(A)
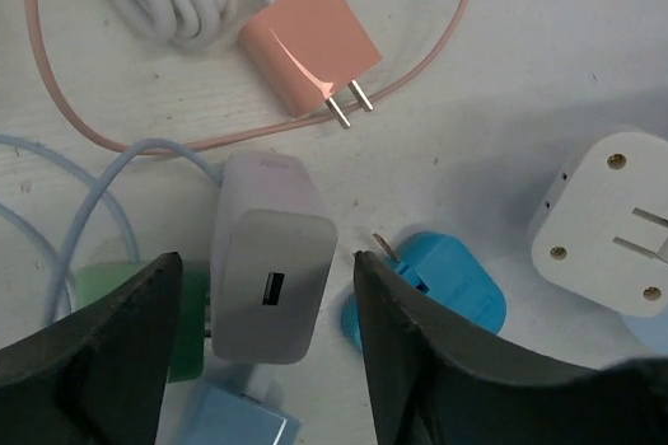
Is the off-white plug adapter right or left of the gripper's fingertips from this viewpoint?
right
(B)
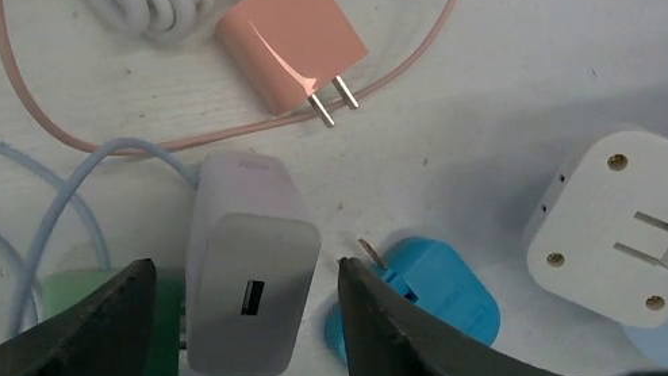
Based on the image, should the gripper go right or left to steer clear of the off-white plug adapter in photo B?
left
